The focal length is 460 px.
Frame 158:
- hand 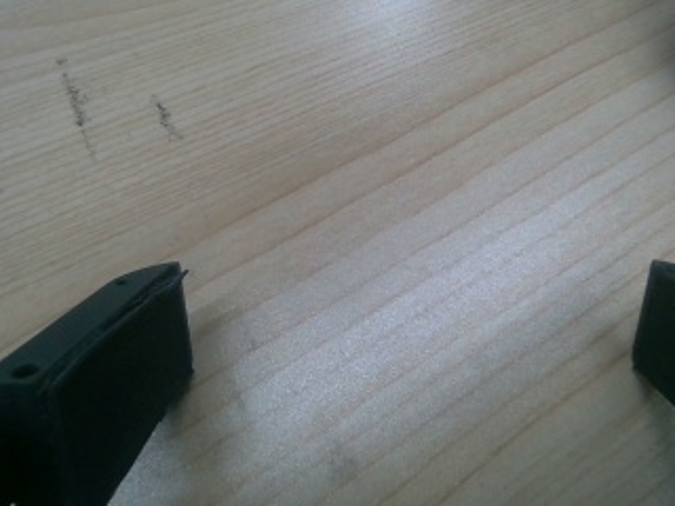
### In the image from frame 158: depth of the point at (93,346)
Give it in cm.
Roughly 6.2 centimeters.

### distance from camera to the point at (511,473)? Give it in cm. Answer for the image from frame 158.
Its depth is about 8.6 centimeters.

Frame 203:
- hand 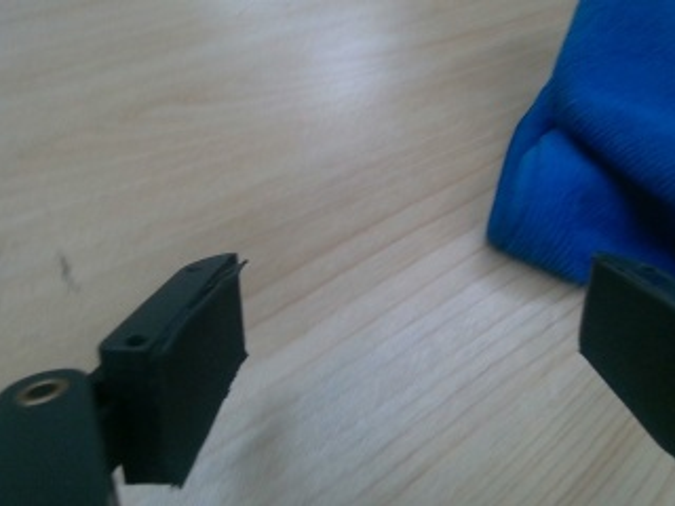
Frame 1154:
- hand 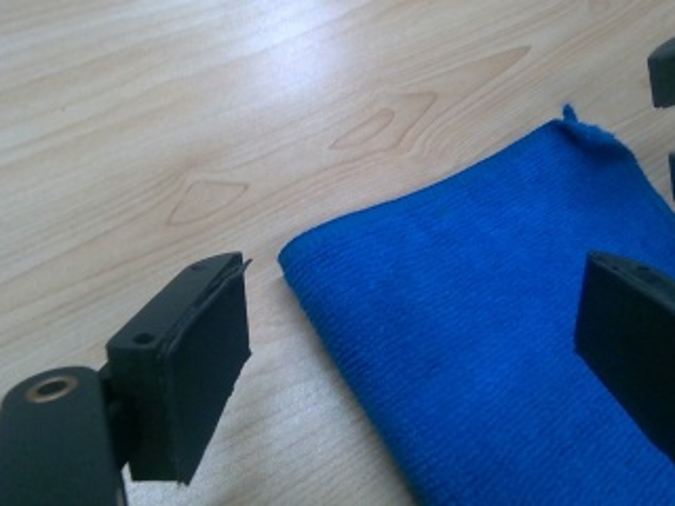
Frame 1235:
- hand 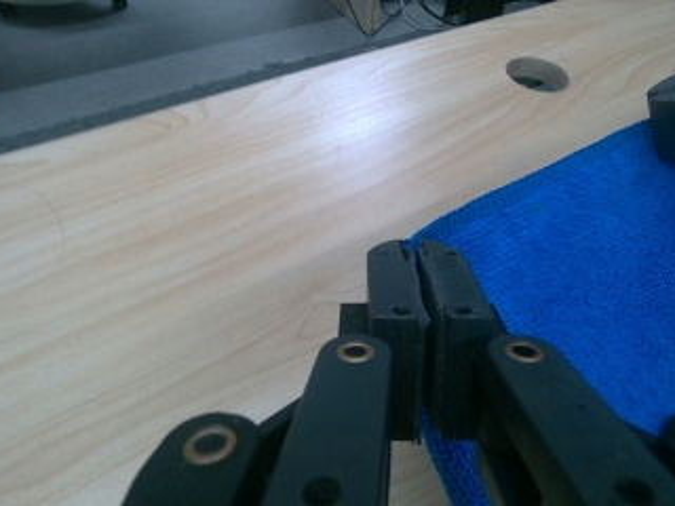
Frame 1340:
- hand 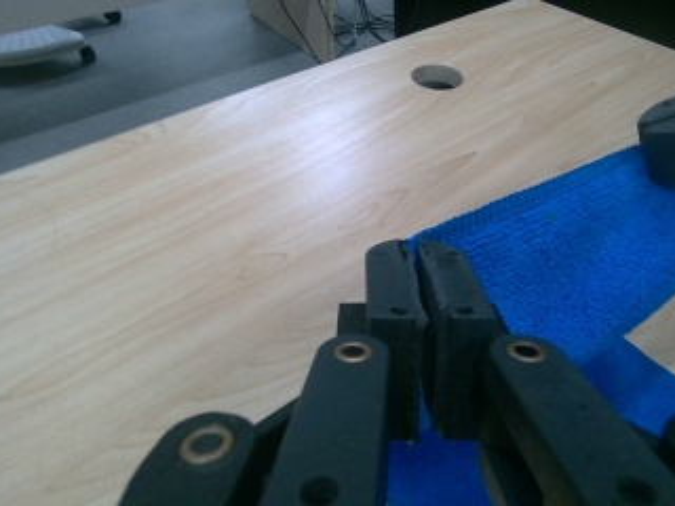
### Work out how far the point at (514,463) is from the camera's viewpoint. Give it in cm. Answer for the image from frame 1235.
6.5 centimeters, roughly.

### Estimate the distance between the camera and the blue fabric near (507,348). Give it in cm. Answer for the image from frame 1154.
Around 14.4 centimeters.

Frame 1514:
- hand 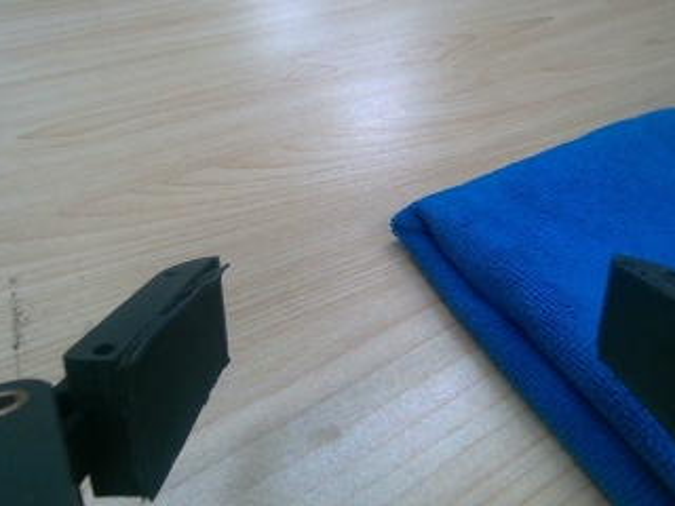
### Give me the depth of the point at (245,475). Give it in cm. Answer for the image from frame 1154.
Somewhere near 12.6 centimeters.

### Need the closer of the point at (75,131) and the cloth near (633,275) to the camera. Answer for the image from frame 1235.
It's the cloth near (633,275).

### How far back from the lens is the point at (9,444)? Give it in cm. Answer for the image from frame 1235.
It's 17.3 centimeters away.

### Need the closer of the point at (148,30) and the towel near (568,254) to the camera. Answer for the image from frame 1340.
The towel near (568,254) is closest.

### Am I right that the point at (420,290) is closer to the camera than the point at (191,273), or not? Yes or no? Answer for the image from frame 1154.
no

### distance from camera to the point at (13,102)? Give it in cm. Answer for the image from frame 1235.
124.9 centimeters.

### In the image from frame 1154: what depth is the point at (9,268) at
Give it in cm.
The depth is 14.8 centimeters.

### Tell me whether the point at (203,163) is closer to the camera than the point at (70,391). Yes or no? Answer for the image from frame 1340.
no

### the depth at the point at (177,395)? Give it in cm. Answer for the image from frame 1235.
Maybe 18.5 centimeters.

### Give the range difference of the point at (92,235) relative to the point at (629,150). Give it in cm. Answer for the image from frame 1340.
The point at (92,235) is farther by 13.6 centimeters.

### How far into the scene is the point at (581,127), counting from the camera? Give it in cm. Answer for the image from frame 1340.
About 36.9 centimeters.

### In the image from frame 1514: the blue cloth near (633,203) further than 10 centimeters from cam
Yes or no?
yes

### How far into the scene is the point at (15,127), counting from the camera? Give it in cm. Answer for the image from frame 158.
Somewhere near 13.1 centimeters.

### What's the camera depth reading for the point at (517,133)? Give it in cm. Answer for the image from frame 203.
Estimated at 18.3 centimeters.

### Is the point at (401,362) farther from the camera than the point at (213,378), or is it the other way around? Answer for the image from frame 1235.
Probably the point at (213,378).

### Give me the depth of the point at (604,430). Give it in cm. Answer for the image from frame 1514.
Roughly 12.3 centimeters.

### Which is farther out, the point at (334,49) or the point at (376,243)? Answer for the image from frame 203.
The point at (334,49) lies farther out.

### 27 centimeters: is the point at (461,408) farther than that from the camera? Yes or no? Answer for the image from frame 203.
no

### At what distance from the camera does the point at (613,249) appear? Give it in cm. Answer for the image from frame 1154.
16.8 centimeters, roughly.

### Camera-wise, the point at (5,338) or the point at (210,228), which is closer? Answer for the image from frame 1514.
The point at (5,338), it seems.

